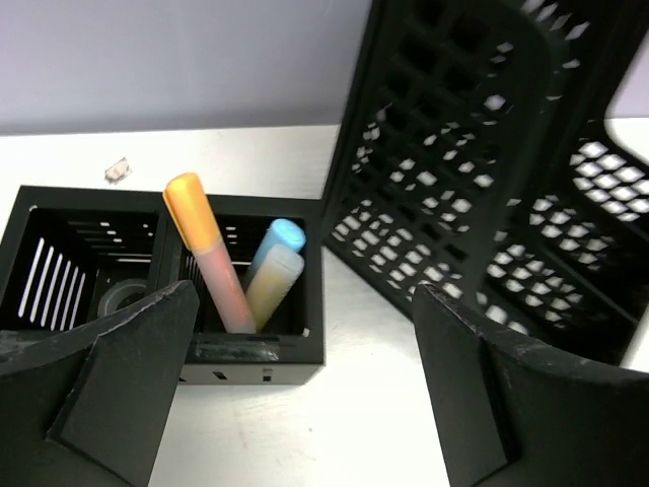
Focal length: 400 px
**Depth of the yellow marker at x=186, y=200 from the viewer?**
22 cm

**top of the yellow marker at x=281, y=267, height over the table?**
13 cm

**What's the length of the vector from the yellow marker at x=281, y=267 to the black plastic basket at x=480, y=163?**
13 cm

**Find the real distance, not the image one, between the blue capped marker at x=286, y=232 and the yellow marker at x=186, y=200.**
6 cm

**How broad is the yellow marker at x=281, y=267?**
2 cm

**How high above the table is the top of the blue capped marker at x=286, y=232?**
13 cm

